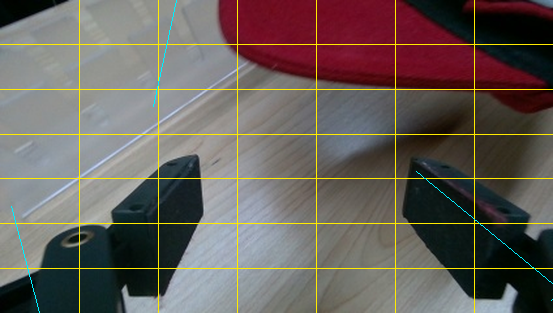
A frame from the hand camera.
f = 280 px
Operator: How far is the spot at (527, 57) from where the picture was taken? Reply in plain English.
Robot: The spot at (527, 57) has a depth from the camera of 145 millimetres.
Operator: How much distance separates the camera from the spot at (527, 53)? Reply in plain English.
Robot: The camera sees the spot at (527, 53) at a depth of 146 millimetres.
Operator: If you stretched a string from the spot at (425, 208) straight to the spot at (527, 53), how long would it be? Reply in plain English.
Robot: A straight line from the spot at (425, 208) to the spot at (527, 53) would be 123 millimetres long.
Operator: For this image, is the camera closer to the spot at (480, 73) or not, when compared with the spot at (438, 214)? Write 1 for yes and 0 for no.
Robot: 0
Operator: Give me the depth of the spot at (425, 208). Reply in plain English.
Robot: From the viewpoint of this photo, the spot at (425, 208) is 88 millimetres away.
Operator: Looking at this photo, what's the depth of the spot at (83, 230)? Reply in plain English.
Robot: The camera sees the spot at (83, 230) at a depth of 62 millimetres.
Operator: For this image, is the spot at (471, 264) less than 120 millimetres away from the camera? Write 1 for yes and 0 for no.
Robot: 1
